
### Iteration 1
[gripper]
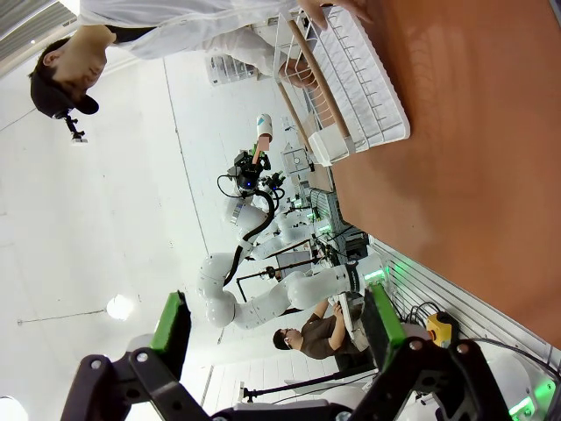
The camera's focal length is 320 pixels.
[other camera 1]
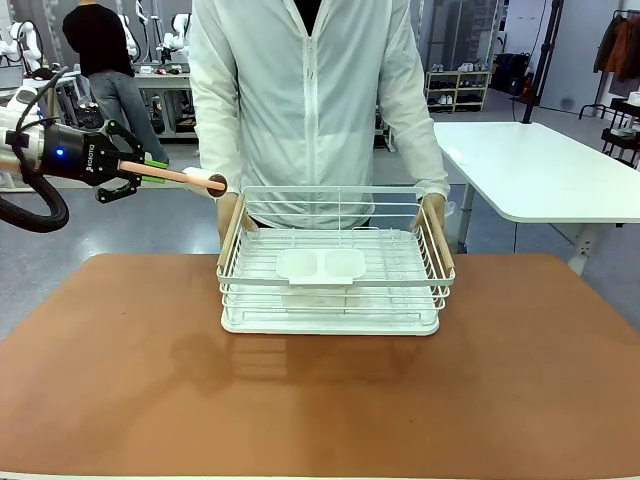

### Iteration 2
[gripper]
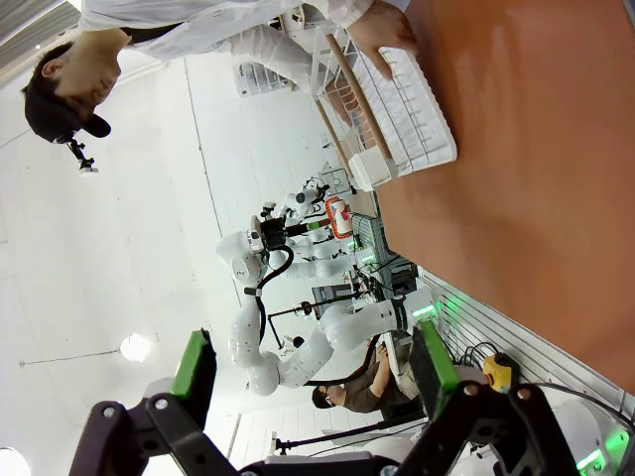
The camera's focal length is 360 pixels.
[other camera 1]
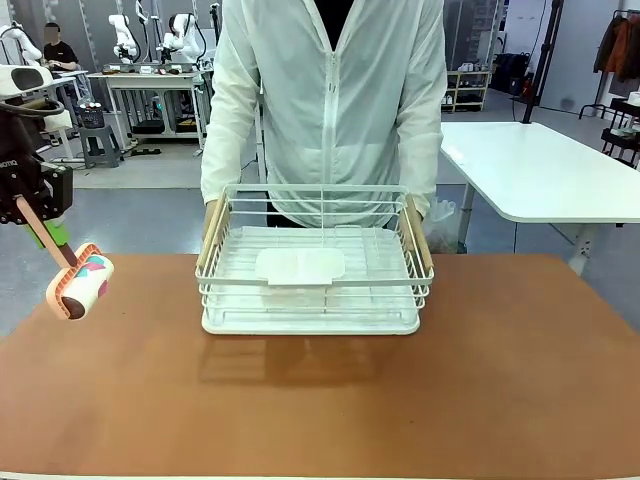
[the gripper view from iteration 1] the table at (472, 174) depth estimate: 39 cm
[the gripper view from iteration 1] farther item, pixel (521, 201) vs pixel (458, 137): pixel (458, 137)
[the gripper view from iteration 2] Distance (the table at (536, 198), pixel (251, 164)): 349 cm
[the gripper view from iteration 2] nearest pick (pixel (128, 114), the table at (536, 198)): the table at (536, 198)
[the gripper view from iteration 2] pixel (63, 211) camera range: 326 cm
